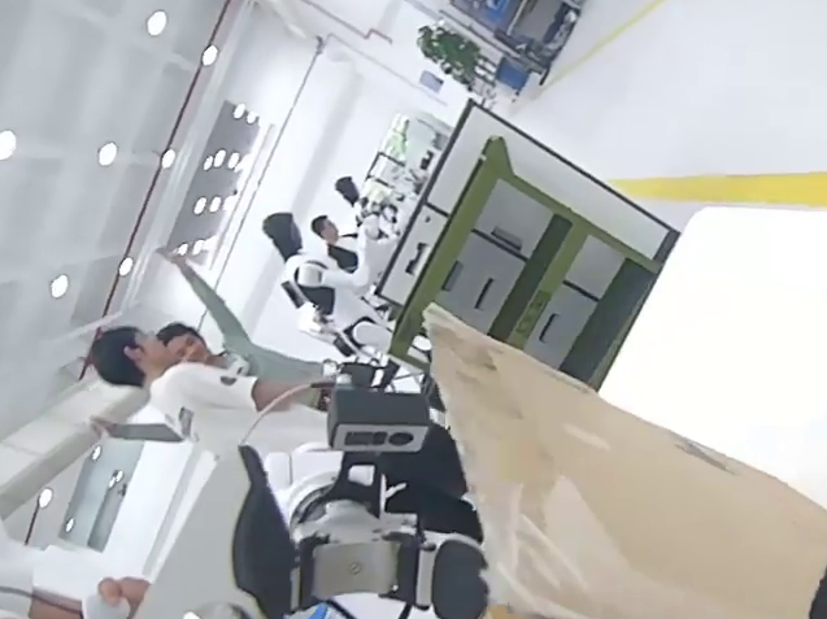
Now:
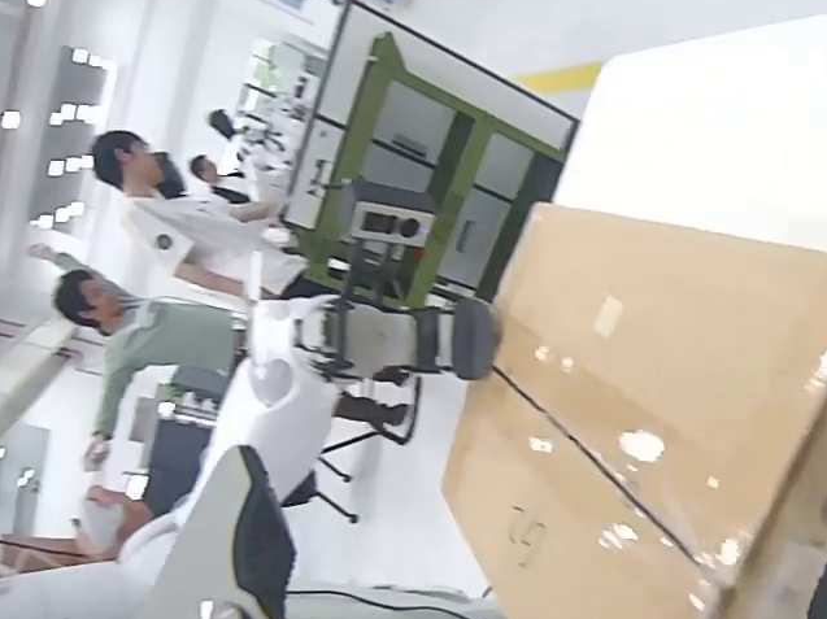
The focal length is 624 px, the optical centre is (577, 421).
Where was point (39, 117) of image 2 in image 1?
[193, 160]
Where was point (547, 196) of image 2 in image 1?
[629, 307]
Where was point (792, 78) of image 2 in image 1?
out of view
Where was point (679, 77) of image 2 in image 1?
[767, 243]
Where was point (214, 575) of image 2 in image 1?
on the gripper
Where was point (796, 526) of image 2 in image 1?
out of view
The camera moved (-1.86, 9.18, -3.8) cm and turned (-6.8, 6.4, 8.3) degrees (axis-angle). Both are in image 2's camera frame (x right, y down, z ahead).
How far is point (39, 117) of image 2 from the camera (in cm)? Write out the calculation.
Same point in image 1: (193, 160)
Lens distortion: too large to triangulate
Estimated depth ~ 492.6 cm
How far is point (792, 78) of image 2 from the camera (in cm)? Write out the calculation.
Same point in image 1: out of view, so can't triangulate
Estimated depth ~ 48.3 cm
